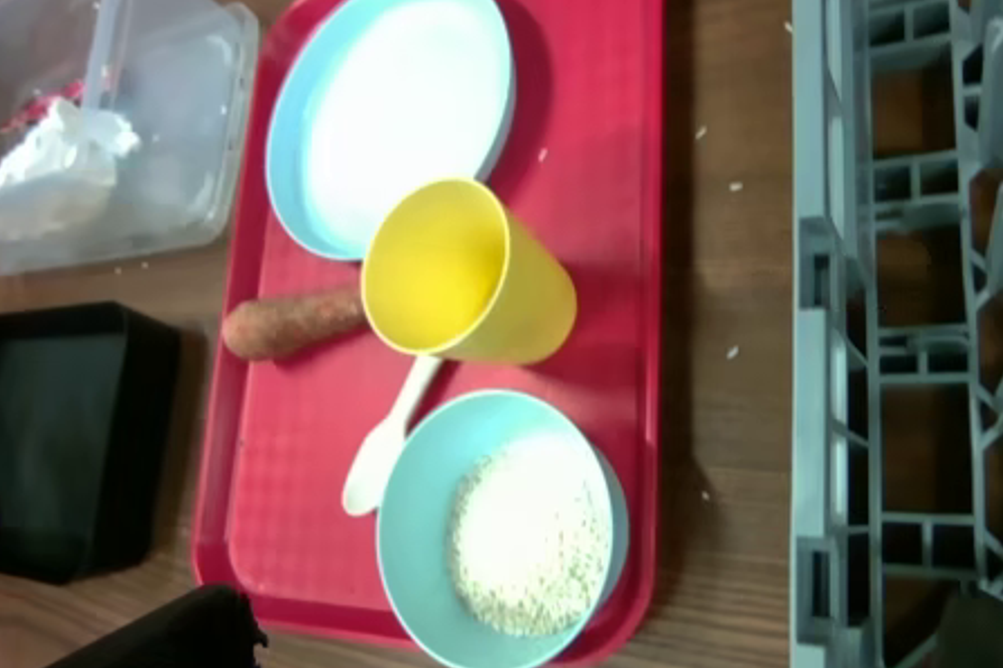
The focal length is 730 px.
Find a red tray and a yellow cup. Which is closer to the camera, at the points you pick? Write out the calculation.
Red tray: at (277, 545), depth ≈ 42.4 cm
Yellow cup: at (467, 288), depth ≈ 35.0 cm
Comparison: 35.0 < 42.4
Closer: yellow cup
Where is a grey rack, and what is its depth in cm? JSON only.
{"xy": [871, 32], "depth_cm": 31.3}
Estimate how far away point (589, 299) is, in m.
0.363
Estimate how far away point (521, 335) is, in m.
0.323
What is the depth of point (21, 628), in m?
0.525
